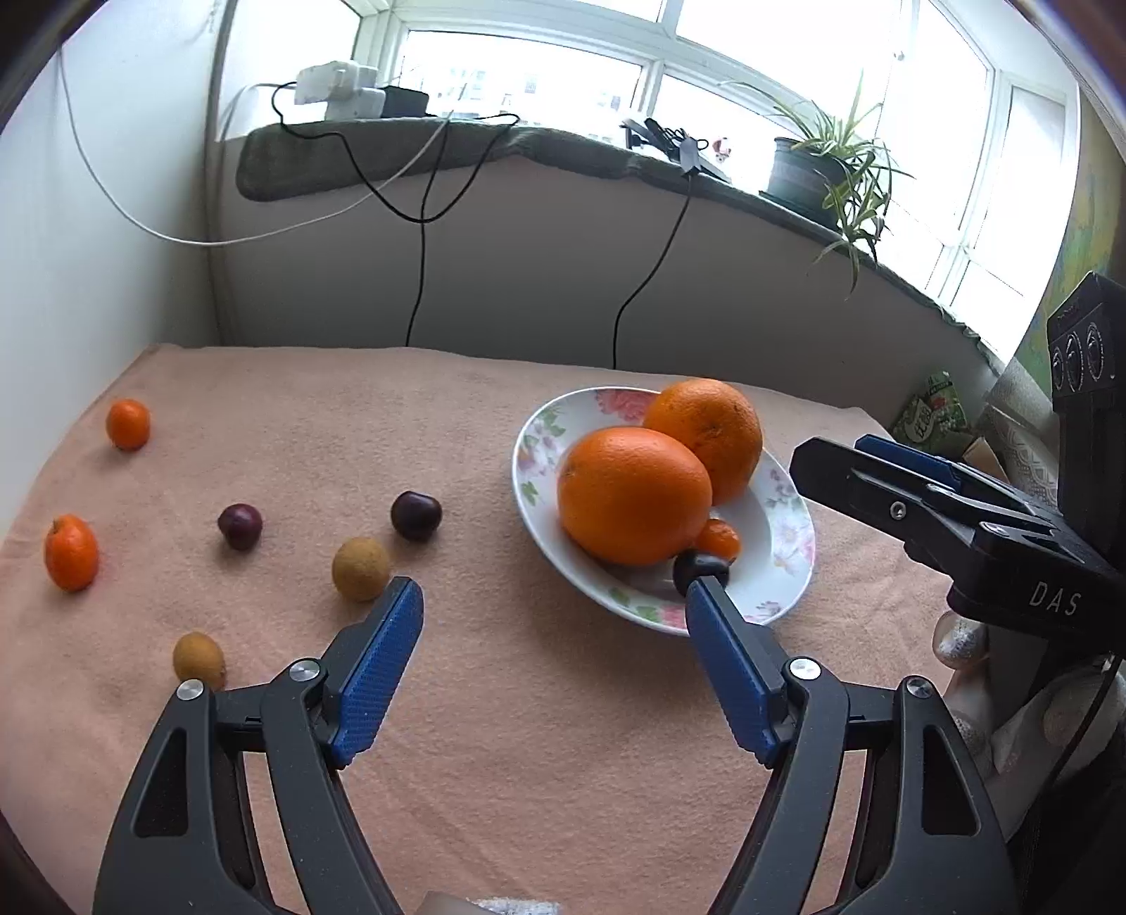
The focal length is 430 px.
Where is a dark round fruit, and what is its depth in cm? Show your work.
Location: (416, 512)
Opposite edges: (391, 508), (439, 524)
Span in the image = sqrt((439 - 391)**2 + (524 - 508)**2) = 51 px
True span ~ 2.4 cm
Distance = focal length * true span / span in the image = 430 * 2.4 / 51 = 20.2 cm
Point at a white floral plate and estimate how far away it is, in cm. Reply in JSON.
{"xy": [772, 573], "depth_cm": 20.4}
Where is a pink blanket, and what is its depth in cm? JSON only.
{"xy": [557, 751], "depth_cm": 14.1}
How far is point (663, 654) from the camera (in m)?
0.181
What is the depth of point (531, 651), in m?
0.174
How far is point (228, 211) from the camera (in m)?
0.309
